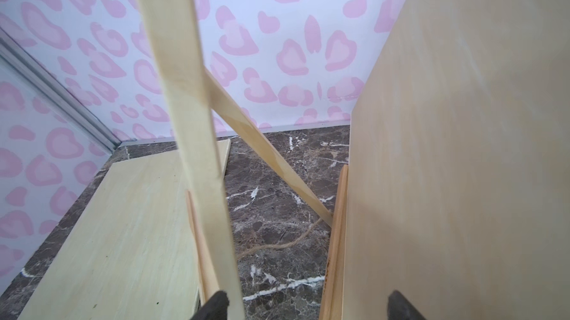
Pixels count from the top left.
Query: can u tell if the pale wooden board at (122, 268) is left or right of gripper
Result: Going by the photo, left.
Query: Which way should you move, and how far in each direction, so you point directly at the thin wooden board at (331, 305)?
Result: I'd say 30 millimetres right and 150 millimetres down.
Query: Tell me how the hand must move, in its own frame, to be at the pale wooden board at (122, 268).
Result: The gripper should go 297 millimetres left, 186 millimetres down and 186 millimetres forward.
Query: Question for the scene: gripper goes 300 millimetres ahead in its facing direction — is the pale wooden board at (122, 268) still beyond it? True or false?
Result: False
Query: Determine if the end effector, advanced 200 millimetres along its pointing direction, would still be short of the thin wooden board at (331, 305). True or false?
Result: False
